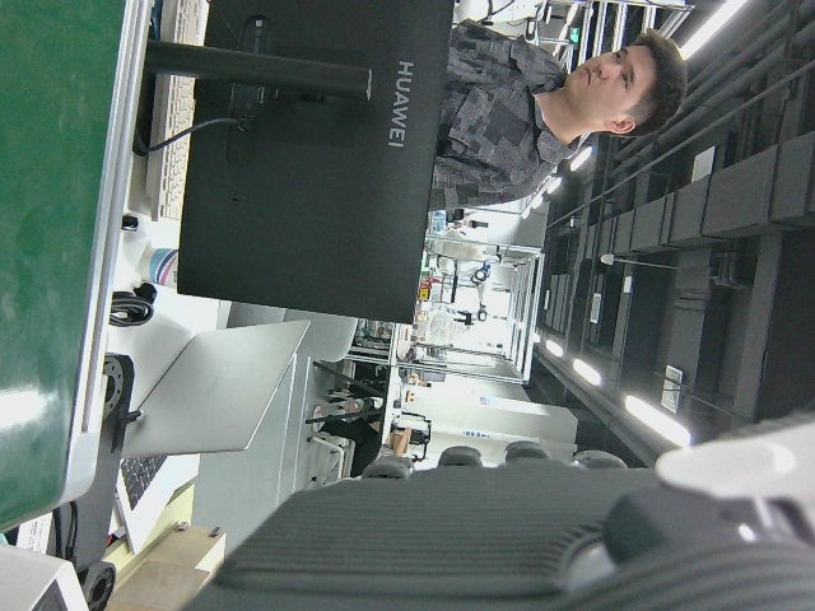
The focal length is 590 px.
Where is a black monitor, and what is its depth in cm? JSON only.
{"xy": [307, 197], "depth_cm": 75.0}
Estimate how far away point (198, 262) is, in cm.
78.2
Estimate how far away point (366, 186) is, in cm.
74.1
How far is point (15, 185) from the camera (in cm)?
24.5
